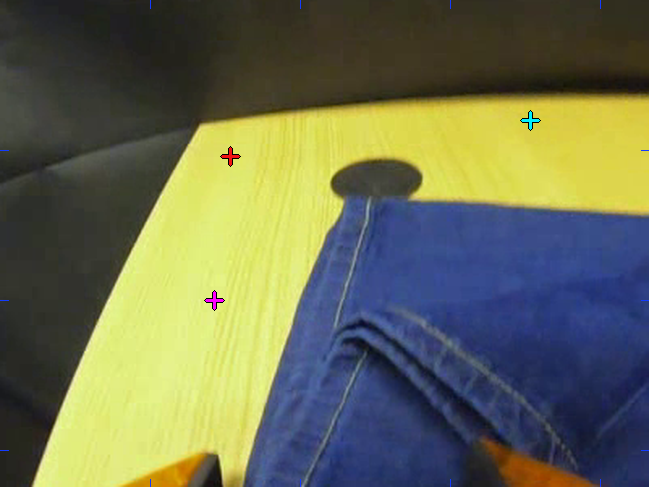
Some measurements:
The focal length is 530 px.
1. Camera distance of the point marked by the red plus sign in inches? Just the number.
15.1
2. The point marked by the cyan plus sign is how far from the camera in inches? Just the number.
14.3
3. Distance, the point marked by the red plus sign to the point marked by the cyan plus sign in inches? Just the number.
9.1
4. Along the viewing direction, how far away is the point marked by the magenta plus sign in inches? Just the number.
10.1
